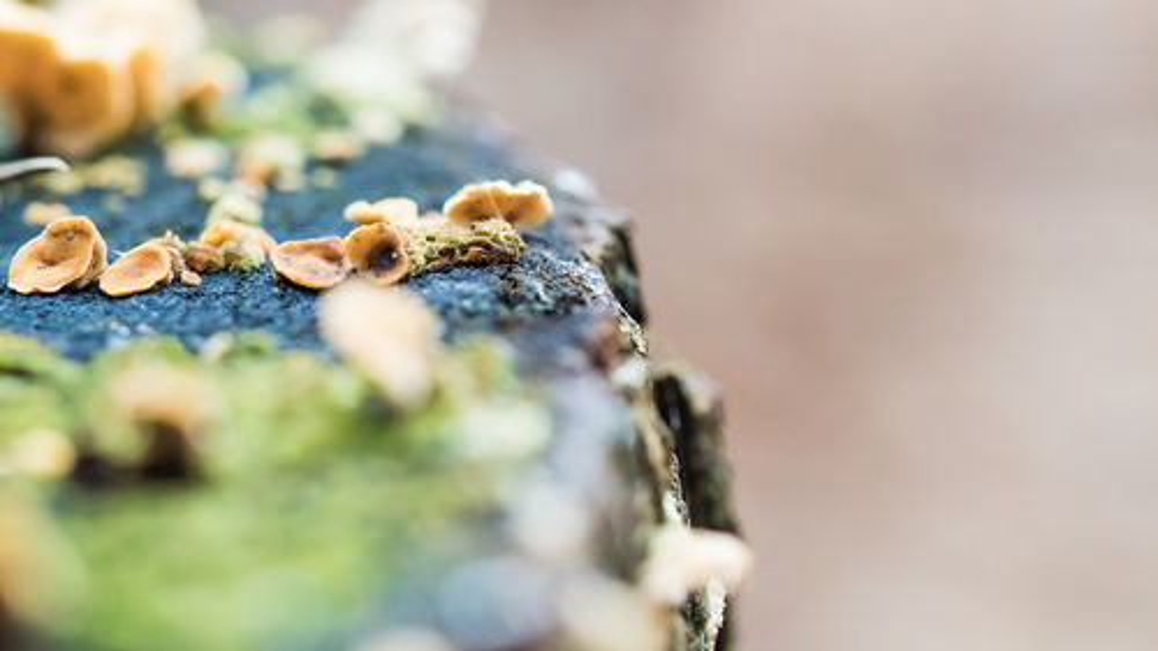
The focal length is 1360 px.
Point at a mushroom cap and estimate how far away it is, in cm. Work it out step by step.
Pixel: (385, 339)
Endpoints: (334, 290), (436, 385)
Apparent size = √((436 − 334)² + (385 − 290)²) = 139 px
Real size ≈ 1.7 cm
Depth = focal length × real size ÷ apparent size = 1360 × 1.7 ÷ 139 = 16.6 cm
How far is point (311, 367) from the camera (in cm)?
17.9
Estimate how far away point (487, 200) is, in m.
0.213
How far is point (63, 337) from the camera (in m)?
0.191
